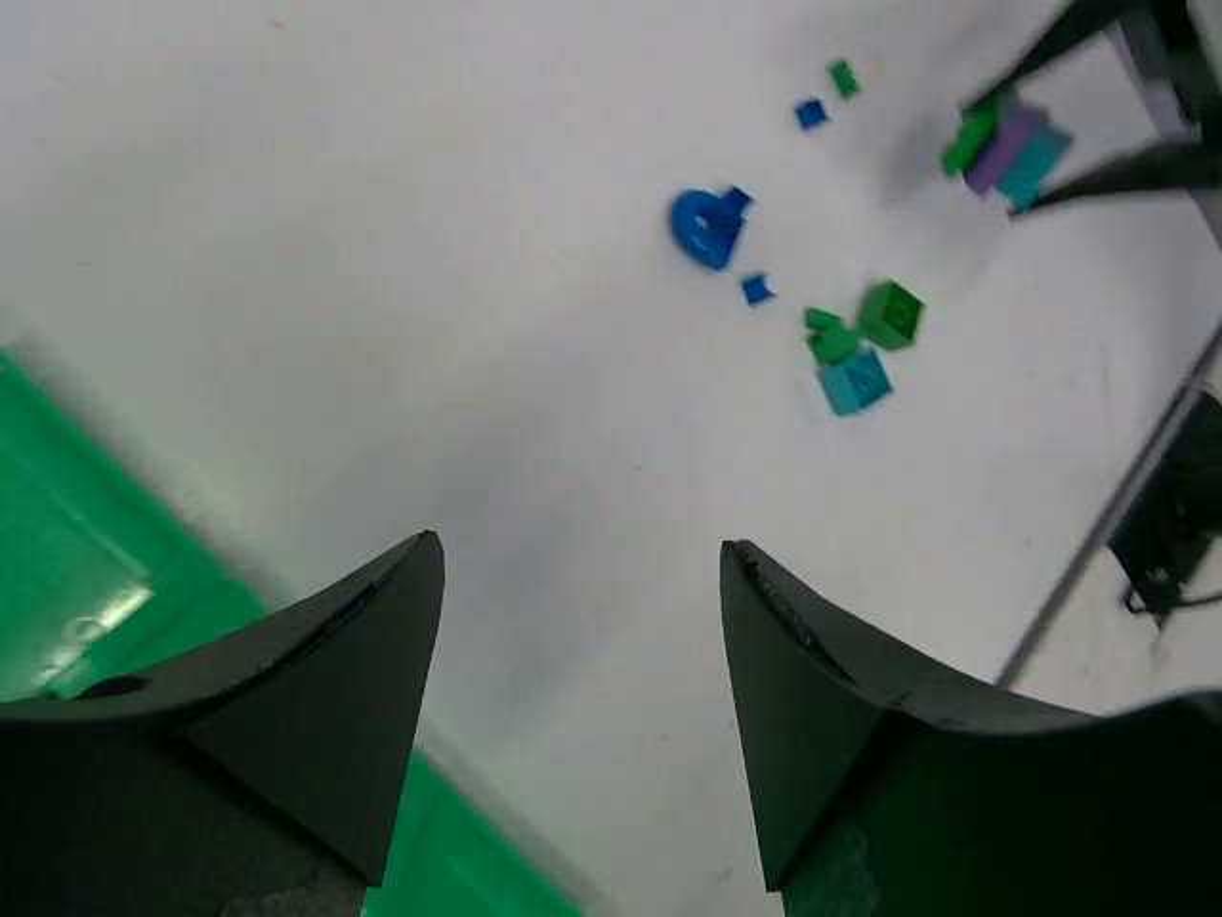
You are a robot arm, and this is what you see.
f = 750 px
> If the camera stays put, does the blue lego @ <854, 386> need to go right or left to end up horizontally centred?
left
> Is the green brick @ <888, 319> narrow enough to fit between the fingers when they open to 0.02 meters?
no
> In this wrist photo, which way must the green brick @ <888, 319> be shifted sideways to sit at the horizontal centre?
left
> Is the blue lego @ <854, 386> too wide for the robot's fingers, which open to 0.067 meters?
no
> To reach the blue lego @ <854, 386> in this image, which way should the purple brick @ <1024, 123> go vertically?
down
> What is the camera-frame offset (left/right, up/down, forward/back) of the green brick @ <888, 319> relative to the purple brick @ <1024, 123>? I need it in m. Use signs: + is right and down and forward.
(-0.044, 0.090, 0.074)
